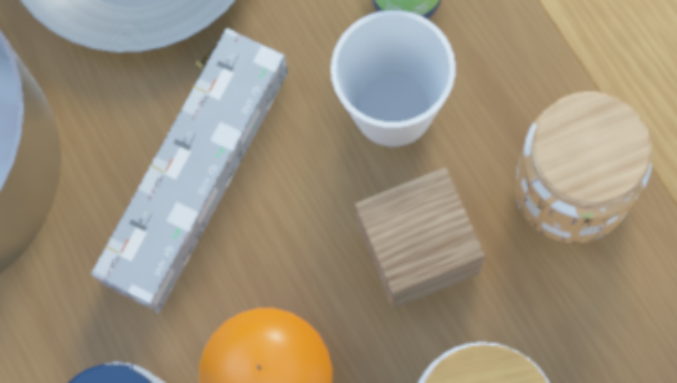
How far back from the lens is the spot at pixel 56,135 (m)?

0.968 metres.

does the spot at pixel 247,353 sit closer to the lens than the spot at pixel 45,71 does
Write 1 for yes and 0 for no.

1

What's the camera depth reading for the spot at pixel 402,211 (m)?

0.893 metres.

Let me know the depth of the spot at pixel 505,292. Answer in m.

0.941 metres.

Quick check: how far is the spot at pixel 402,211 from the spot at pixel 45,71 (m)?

0.284 metres.

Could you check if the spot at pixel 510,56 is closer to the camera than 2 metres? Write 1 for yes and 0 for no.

1

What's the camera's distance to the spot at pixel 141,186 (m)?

0.927 metres.

